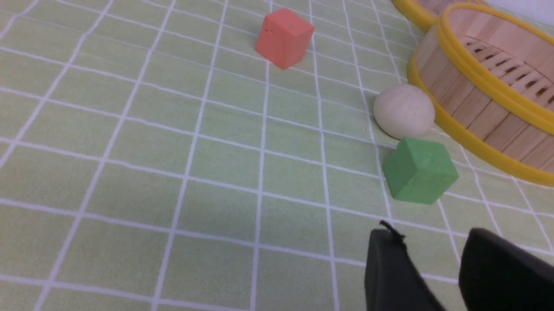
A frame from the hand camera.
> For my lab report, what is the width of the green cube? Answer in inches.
2.1 inches
